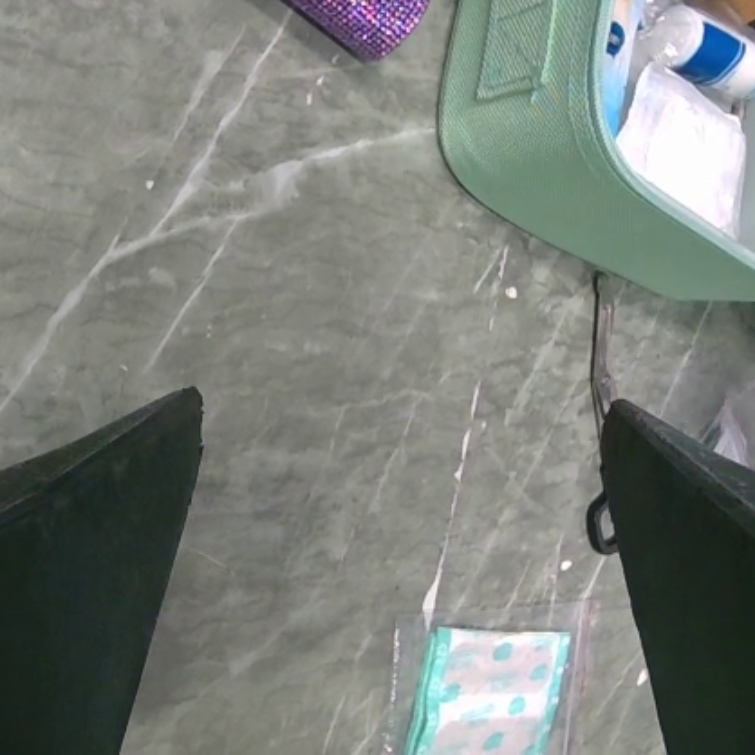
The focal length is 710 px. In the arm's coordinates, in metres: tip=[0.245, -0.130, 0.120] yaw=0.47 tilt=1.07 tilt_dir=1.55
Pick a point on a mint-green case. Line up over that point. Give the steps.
Mint-green case: pixel (528, 145)
Going straight down, the gripper lands at: (192, 378)
Gap right in the image ~ 0.101 m
Gap up in the image ~ 0.084 m
Image right, in the arm's axes = (cos(yaw), sin(yaw)) = (cos(0.47), sin(0.47)) = (0.892, 0.453)
Image up, in the arm's axes = (-sin(yaw), cos(yaw)) = (-0.453, 0.892)
Move = gap right * image right + gap up * image up = 0.101 * (0.892, 0.453) + 0.084 * (-0.453, 0.892) = (0.052, 0.121) m
Target = tip + move = (0.245, -0.130) + (0.052, 0.121) = (0.297, -0.009) m
Length of the move = sqrt(0.052**2 + 0.121**2) = 0.132 m
Already lined up (within 0.02 m)? 0.132 >= 0.02, so no
